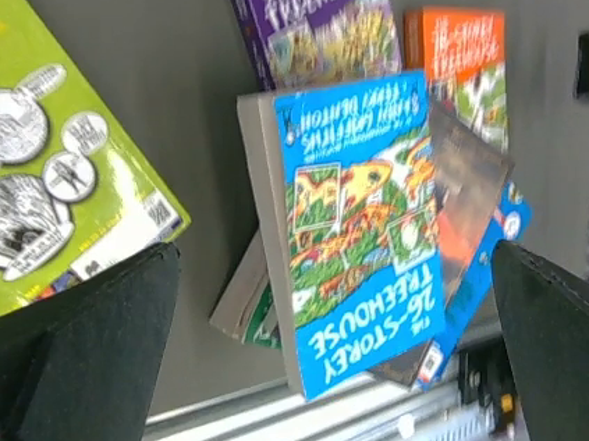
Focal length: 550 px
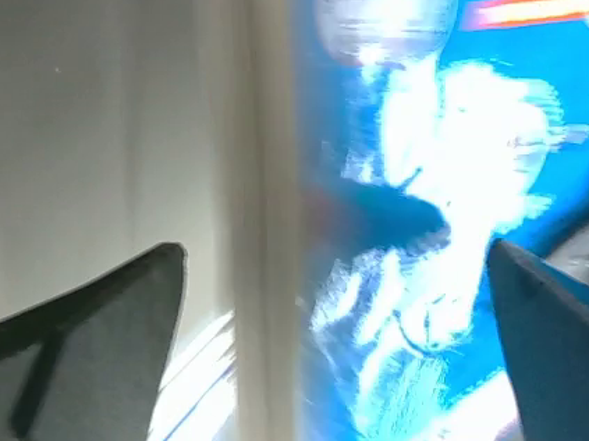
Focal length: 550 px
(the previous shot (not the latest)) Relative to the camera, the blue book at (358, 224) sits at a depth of 0.352 m.
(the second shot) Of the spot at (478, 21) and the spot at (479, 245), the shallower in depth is the spot at (478, 21).
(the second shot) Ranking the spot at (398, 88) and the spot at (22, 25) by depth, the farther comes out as the spot at (22, 25).
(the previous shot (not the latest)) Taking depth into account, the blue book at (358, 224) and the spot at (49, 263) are 0.181 m apart.
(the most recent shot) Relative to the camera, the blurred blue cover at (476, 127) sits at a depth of 0.135 m.
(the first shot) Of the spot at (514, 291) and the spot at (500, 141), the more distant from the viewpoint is the spot at (500, 141).
